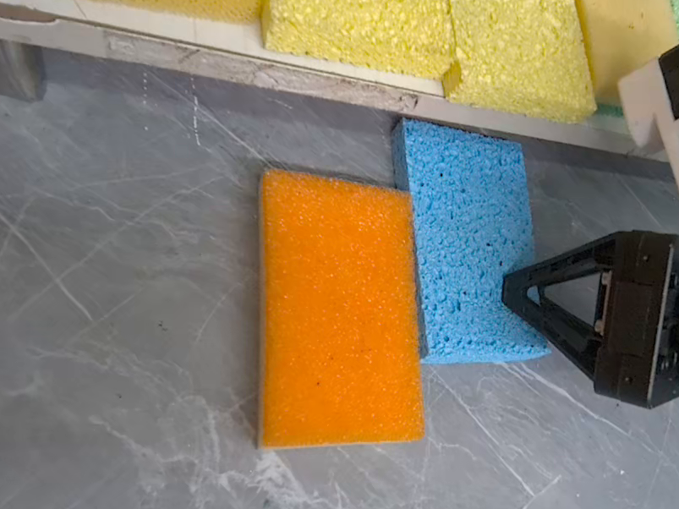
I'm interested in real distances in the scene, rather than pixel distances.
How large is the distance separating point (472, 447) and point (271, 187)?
0.151m

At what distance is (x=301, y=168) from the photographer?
29.9 cm

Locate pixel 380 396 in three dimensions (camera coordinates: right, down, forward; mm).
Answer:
(18, 59, 249)

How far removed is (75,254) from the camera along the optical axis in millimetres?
256

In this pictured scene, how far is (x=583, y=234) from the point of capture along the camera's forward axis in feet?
1.128

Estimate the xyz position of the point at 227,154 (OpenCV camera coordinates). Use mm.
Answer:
(-49, -42, 290)

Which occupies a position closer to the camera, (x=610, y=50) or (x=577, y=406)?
(x=610, y=50)

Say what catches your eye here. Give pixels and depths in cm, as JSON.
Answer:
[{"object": "orange sponge", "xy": [338, 309], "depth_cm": 25.7}]

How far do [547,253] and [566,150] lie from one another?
75 mm

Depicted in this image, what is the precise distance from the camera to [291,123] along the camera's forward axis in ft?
1.005

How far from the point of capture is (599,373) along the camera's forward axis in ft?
0.716

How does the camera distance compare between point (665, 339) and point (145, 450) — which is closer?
point (665, 339)

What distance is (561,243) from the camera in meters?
0.336

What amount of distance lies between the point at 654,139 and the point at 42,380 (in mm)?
268

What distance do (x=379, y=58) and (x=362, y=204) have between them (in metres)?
0.063

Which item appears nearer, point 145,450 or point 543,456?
point 145,450

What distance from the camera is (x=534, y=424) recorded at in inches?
11.35

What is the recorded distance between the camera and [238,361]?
0.847 feet
